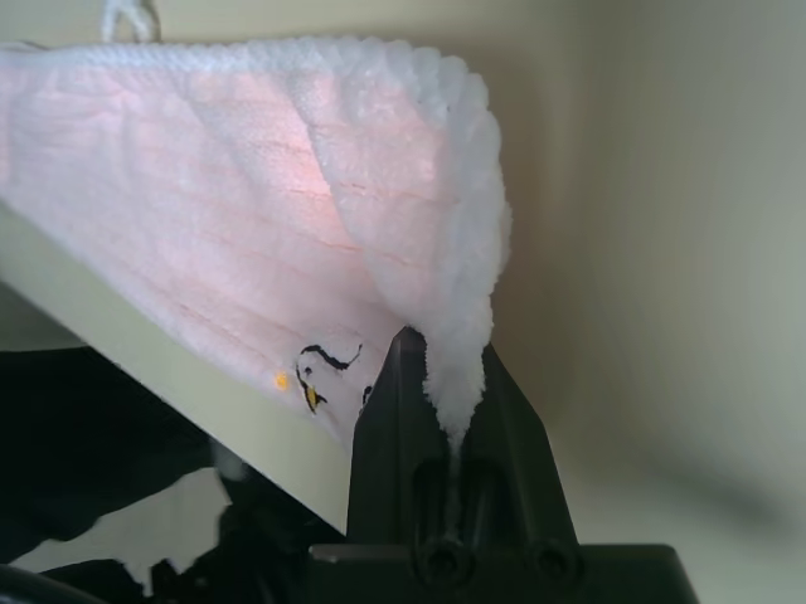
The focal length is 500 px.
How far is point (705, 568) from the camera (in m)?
0.118
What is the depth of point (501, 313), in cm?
13.9
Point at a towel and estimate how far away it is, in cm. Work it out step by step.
Location: (290, 200)
Edges: (255, 42), (255, 386)
Size in pixels = 386 − 42 = 344 px
Physical size ≈ 11.0 cm
Distance = focal length × physical size ÷ size in pixels = 500 × 11.0 ÷ 344 = 16.0 cm
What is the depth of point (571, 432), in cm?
13.3
